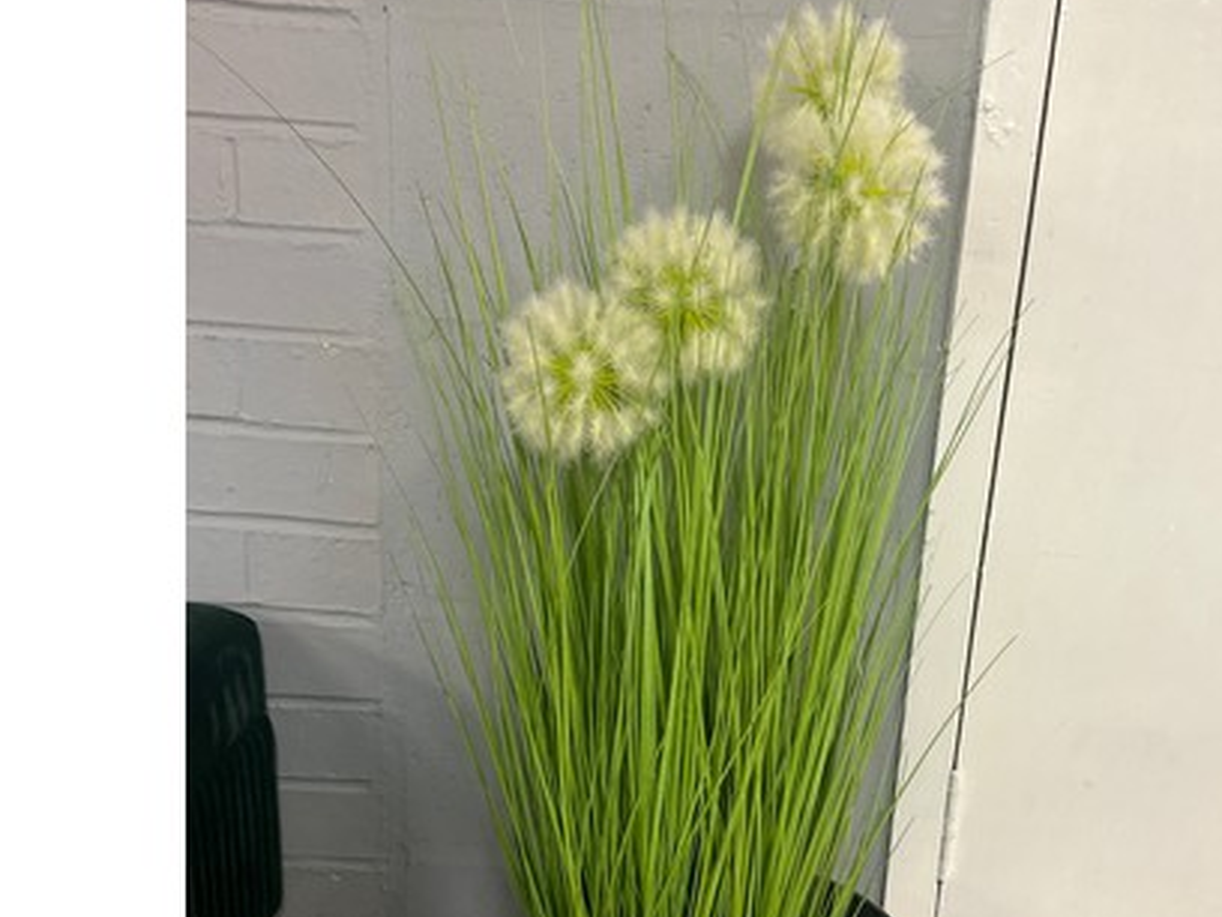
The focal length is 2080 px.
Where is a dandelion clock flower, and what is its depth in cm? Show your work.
Location: (858, 187)
Opposite edges: (783, 238), (929, 139)
Span in the image = sqrt((929 - 783)^2 + (238 - 139)^2) = 176 px
True span ≈ 12.2 cm
Depth = focal length * true span / span in the image = 2080 * 12.2 / 176 = 144.2 cm
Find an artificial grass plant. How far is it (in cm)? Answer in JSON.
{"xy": [687, 525], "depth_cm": 145.4}
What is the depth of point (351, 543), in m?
1.764
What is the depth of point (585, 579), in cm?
152.3
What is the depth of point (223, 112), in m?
1.662
